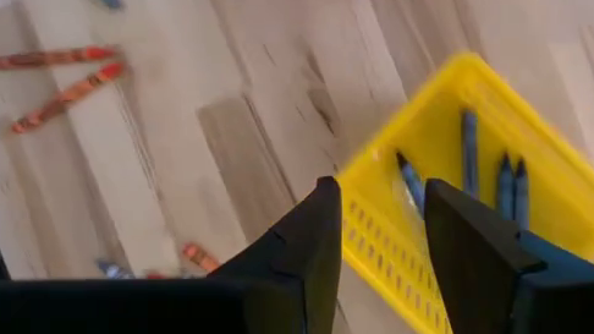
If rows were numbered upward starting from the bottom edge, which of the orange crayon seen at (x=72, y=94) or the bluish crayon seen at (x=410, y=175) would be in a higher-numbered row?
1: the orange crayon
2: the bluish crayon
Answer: 1
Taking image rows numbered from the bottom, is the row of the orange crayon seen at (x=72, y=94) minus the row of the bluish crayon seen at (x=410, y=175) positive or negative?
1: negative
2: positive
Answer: 2
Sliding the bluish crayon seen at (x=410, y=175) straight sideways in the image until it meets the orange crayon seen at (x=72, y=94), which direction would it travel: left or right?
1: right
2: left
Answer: 2
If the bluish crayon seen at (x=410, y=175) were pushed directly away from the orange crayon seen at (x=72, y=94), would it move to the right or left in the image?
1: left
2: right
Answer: 2
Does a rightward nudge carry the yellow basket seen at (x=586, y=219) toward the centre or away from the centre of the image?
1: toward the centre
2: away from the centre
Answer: 2
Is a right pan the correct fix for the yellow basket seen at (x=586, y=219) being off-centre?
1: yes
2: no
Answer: 1
